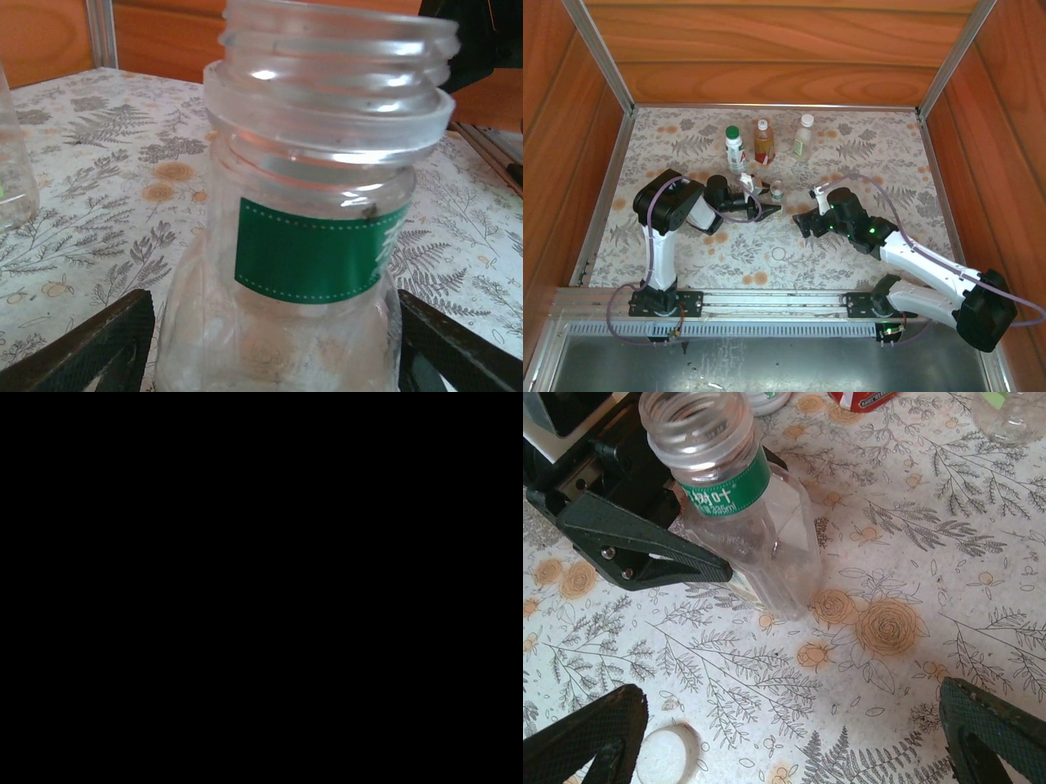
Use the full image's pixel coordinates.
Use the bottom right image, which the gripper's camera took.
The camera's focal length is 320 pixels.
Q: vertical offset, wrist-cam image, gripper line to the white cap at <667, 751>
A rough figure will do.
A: 5 inches down.
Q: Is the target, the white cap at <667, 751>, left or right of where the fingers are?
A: Left.
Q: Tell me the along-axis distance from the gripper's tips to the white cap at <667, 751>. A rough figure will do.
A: 3 inches.
